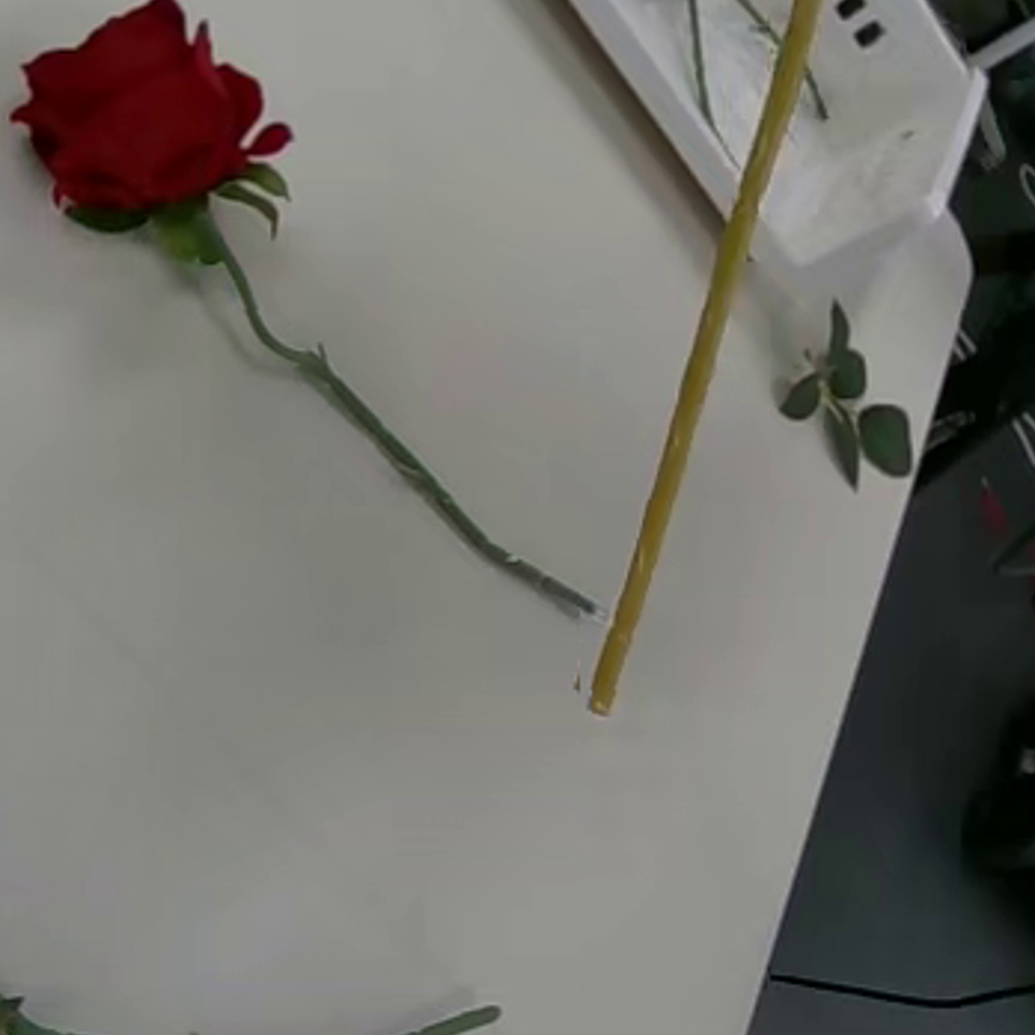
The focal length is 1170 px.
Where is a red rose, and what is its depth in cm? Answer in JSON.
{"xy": [132, 114], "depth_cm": 37.5}
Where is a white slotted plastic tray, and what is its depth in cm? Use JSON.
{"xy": [896, 132], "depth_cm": 83.3}
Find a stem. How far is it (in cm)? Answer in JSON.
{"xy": [310, 364], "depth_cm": 45.8}
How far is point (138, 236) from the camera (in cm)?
42.4
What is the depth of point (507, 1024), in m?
0.420
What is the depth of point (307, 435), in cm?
44.8
